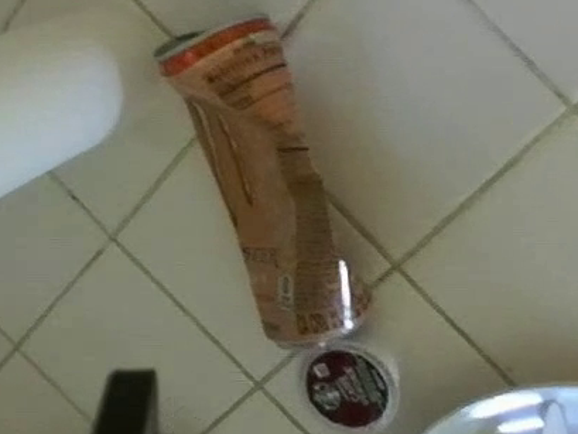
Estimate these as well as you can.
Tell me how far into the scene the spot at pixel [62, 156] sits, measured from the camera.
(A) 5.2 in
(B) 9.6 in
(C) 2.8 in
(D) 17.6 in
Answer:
D
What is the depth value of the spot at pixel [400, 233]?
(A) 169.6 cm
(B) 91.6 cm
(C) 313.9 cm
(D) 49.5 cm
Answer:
D
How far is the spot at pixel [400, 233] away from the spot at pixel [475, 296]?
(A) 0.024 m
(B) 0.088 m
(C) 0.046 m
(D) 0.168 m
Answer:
C
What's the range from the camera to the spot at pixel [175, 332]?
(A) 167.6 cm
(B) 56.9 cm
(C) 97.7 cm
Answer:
B
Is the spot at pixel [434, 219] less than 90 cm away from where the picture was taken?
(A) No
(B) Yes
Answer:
B
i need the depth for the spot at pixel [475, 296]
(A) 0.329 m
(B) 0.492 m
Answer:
B
